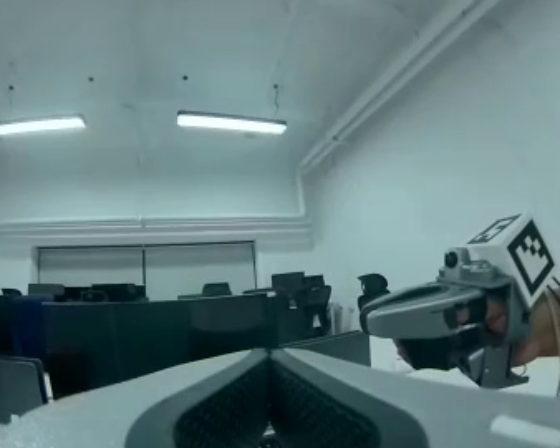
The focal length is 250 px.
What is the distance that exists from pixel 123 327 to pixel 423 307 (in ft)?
2.065

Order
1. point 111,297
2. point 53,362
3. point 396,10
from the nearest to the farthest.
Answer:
point 53,362 → point 396,10 → point 111,297

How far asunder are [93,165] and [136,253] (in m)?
1.540

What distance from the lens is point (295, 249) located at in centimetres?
429.7

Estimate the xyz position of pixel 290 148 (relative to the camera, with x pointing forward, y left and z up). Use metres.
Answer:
(4.152, -0.188, 1.283)

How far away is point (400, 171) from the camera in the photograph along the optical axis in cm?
259.4

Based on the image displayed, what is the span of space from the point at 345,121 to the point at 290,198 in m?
1.757

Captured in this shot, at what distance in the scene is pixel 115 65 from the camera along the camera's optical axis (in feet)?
6.904

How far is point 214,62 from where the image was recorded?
7.836ft

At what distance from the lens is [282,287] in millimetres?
3589

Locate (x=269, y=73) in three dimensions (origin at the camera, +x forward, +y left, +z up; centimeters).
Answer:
(265.6, 11.1, 174.3)

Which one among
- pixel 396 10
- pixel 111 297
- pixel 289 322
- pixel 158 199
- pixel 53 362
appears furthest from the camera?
pixel 158 199

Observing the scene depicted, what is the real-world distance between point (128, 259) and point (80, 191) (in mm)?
1288

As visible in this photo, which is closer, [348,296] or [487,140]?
[487,140]

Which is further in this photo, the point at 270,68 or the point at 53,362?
the point at 270,68

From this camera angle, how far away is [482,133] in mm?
1708

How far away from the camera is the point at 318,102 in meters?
3.191

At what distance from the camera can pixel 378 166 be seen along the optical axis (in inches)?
113.79

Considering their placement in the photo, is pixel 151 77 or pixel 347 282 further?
pixel 347 282

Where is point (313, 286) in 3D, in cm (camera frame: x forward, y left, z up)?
(331.3, -46.4, -84.2)

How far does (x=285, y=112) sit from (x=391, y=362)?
318.8 centimetres

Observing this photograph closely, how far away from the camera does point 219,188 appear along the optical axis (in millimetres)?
3867

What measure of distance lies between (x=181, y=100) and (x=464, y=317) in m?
3.371
